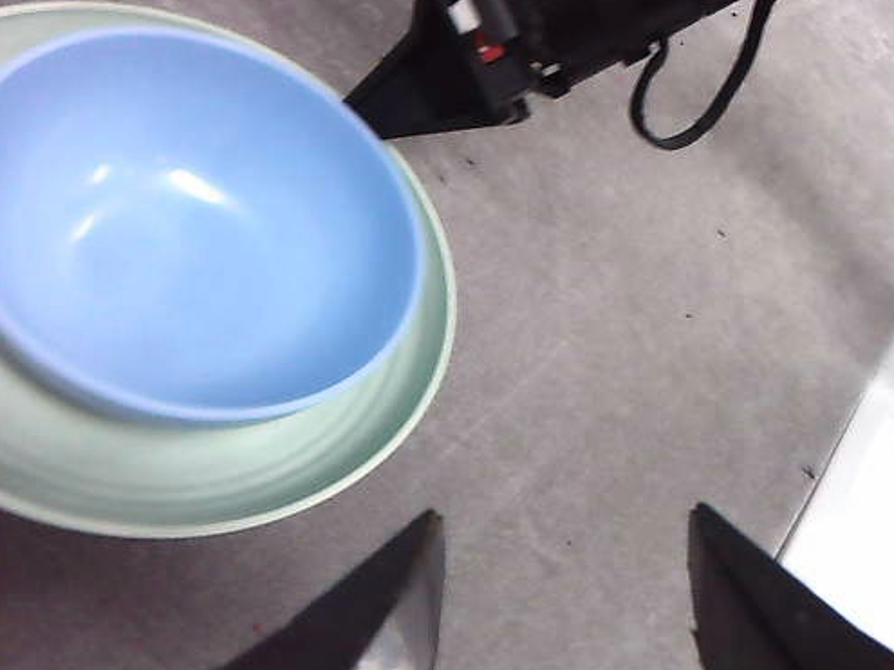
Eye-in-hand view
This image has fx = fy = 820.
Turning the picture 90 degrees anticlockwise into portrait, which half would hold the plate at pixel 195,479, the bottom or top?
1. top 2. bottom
2. bottom

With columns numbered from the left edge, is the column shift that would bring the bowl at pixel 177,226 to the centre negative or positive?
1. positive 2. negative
1. positive

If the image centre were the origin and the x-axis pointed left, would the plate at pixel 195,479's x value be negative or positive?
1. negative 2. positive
2. positive

